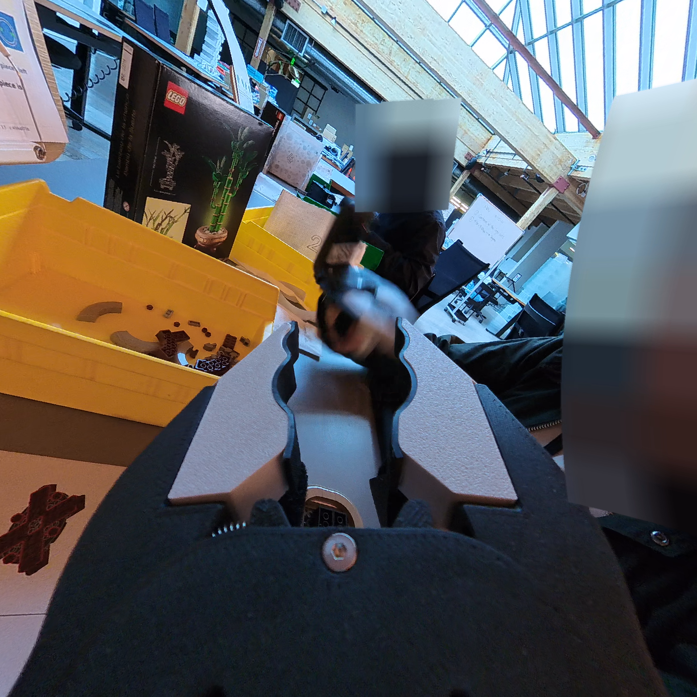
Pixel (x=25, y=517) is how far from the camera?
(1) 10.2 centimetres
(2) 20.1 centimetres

2

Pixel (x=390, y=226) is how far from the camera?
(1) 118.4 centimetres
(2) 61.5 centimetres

1

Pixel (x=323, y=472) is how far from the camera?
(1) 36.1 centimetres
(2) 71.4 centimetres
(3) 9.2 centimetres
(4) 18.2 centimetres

1

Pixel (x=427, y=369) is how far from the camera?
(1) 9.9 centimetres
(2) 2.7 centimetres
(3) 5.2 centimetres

1

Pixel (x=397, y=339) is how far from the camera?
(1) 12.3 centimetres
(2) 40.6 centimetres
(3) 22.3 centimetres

1

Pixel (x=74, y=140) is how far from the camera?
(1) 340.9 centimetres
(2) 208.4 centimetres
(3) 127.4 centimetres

2

